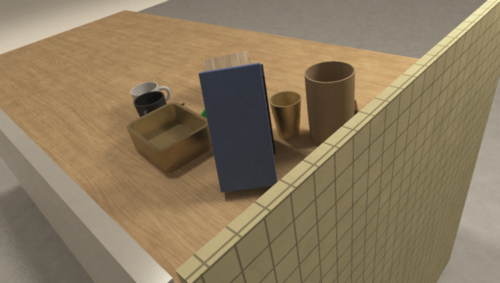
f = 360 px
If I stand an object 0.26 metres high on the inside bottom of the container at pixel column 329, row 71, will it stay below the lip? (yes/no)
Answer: No
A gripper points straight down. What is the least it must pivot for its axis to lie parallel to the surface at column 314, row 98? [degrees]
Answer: About 0 degrees
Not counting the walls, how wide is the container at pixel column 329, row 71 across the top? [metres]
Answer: About 0.09 metres
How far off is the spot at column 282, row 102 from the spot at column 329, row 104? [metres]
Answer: About 0.14 metres
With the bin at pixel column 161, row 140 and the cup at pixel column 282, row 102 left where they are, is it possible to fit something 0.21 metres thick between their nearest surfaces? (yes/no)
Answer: No
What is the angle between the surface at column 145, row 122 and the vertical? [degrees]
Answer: About 0 degrees
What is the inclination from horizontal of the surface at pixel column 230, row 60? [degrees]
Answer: About 54 degrees
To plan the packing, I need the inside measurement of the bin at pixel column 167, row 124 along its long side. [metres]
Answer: About 0.16 metres
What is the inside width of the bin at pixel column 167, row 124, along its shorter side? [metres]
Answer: About 0.12 metres
